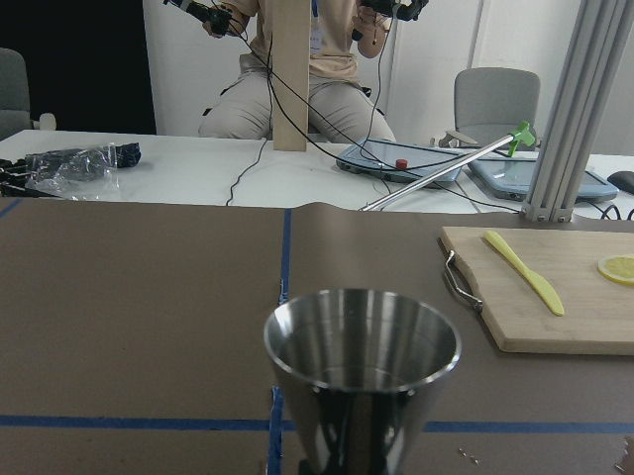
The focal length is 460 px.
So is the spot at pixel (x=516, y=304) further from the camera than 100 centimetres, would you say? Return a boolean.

false

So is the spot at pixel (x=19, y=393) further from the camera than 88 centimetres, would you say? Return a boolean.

false

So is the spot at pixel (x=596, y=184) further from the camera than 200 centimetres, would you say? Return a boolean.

false

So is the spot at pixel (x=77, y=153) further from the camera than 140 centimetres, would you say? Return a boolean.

false

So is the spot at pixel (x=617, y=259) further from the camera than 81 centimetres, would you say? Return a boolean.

false

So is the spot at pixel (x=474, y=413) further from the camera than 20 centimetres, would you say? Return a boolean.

true

